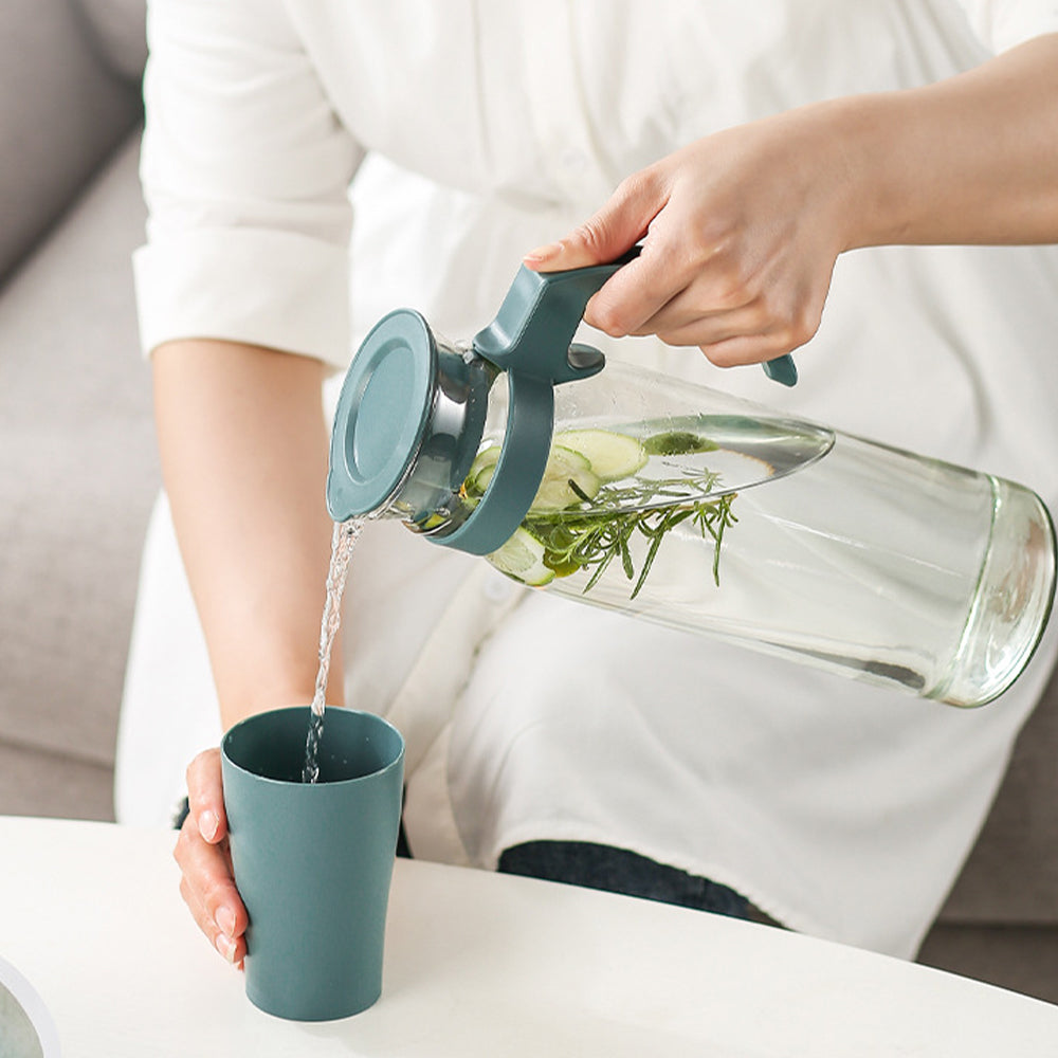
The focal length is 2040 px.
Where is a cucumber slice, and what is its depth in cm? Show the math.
Pixel: (605, 452)
Edges: (555, 434), (643, 464)
Size in pixels = √((643 − 555)² + (464 − 434)²) = 93 px
Physical size ≈ 3.7 cm
Depth = focal length × physical size / size in pixels = 2040 × 3.7 / 93 = 81.2 cm
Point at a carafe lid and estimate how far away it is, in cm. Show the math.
Pixel: (382, 415)
Edges: (342, 521), (412, 311)
Size in pixels = √((412 − 342)² + (521 − 311)²) = 221 px
Physical size ≈ 8.1 cm
Depth = focal length × physical size / size in pixels = 2040 × 8.1 / 221 = 74.8 cm
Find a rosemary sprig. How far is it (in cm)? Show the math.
Pixel: (622, 525)
Edges: (542, 542), (730, 508)
Size in pixels = √((730 − 542)² + (542 − 508)²) = 191 px
Physical size ≈ 7.7 cm
Depth = focal length × physical size / size in pixels = 2040 × 7.7 / 191 = 82.2 cm
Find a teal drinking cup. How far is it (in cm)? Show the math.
Pixel: (314, 857)
Edges: (306, 707), (314, 1020)
Size in pixels = √((314 − 306)² + (1020 − 707)²) = 313 px
Physical size ≈ 12.0 cm
Depth = focal length × physical size / size in pixels = 2040 × 12.0 / 313 = 78.2 cm
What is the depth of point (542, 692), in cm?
100.6
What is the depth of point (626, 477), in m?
0.810
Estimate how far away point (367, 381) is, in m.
0.779
